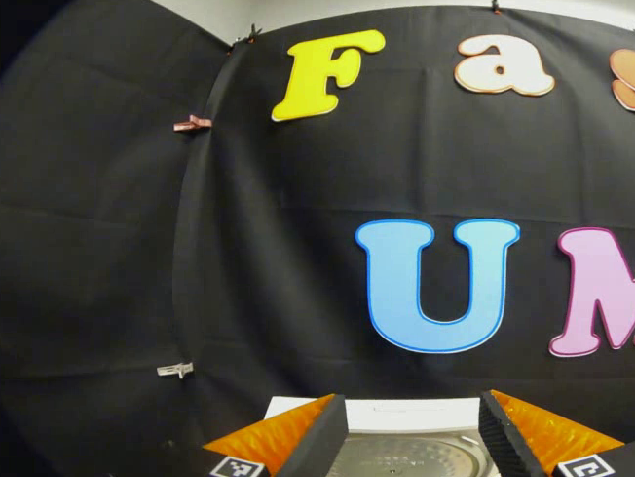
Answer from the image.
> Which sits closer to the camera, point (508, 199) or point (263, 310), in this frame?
point (508, 199)
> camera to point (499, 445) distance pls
~3.3 in
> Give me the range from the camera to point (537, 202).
~19.3 in
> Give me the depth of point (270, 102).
~30.7 in
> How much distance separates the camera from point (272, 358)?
~27.4 in
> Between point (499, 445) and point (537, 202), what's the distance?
~22.3 in
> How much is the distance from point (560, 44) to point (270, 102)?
~31.5 in
